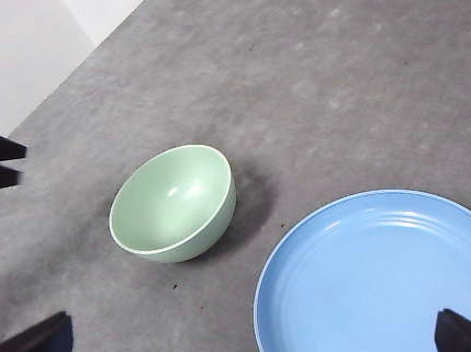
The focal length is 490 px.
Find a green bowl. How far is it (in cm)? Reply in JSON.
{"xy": [172, 208], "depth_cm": 54.9}
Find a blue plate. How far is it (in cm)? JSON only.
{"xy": [356, 285], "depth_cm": 40.9}
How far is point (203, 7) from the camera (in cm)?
81.5
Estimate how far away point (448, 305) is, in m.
0.37
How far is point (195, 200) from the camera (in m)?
0.54
